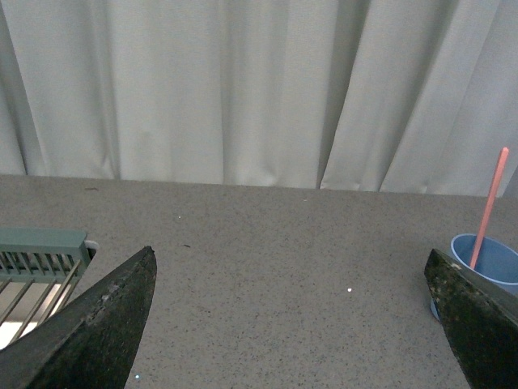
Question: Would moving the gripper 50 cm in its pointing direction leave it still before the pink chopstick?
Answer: no

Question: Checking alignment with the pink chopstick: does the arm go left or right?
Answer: right

